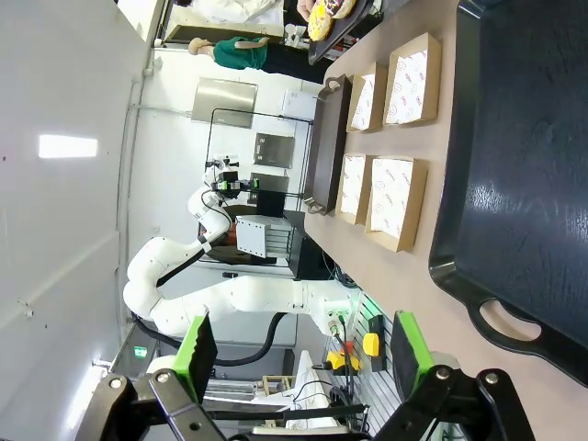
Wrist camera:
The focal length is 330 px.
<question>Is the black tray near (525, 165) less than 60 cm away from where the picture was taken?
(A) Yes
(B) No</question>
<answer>(A) Yes</answer>
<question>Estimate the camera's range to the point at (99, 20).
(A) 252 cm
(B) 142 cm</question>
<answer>(A) 252 cm</answer>
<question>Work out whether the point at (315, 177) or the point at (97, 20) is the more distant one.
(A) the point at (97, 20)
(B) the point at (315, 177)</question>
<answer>(A) the point at (97, 20)</answer>
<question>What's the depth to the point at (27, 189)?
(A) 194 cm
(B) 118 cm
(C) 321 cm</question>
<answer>(A) 194 cm</answer>
